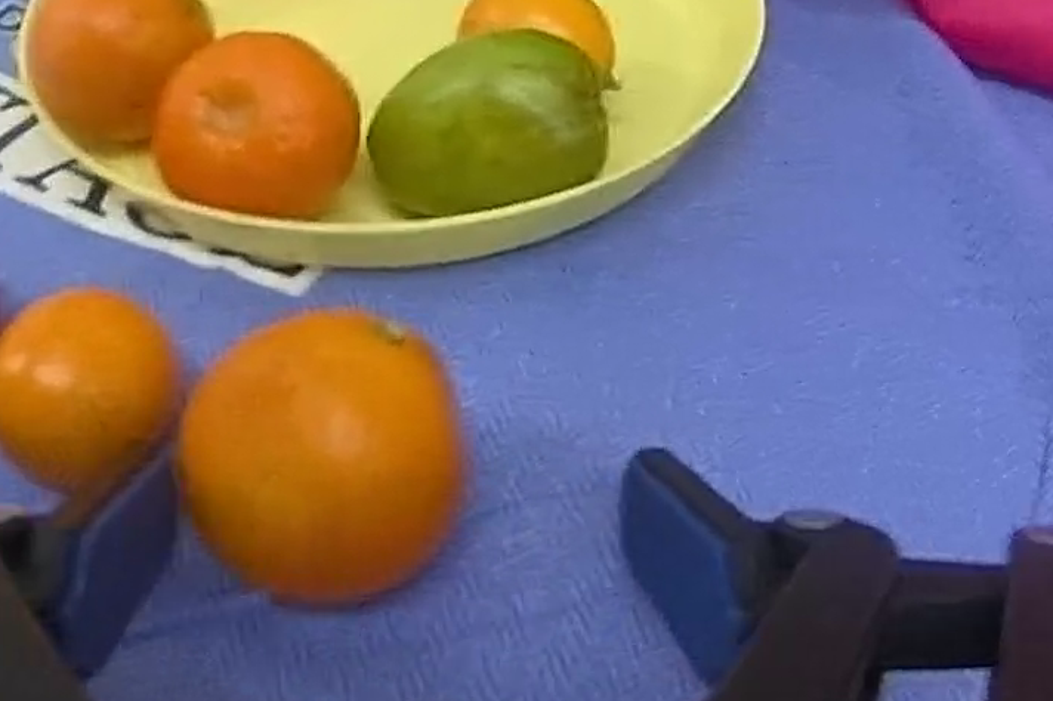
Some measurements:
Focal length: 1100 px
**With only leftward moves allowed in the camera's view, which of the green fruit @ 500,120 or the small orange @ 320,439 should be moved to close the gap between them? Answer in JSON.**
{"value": "the green fruit"}

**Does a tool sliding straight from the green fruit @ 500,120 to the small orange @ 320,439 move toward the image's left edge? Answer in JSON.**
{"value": "yes"}

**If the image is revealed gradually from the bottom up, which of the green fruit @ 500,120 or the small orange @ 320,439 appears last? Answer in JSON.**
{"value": "the green fruit"}

